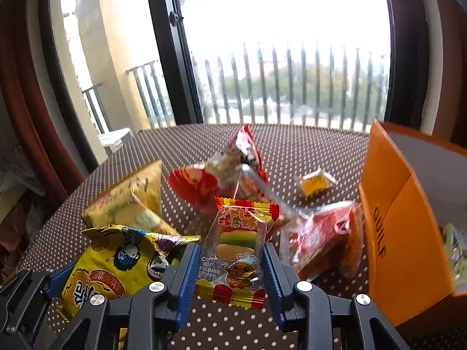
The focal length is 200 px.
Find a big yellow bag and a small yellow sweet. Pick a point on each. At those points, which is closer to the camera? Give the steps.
Big yellow bag: pixel (126, 199), depth ≈ 19.4 cm
Small yellow sweet: pixel (317, 181), depth ≈ 26.3 cm
Compare the depths: 19.4 < 26.3
Closer to the camera: big yellow bag
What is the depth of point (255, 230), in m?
0.11
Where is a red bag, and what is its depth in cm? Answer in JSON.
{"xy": [198, 183], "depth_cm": 24.8}
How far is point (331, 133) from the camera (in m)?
0.41
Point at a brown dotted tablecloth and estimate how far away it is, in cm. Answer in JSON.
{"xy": [237, 336], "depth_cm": 14.9}
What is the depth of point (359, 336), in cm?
4.7
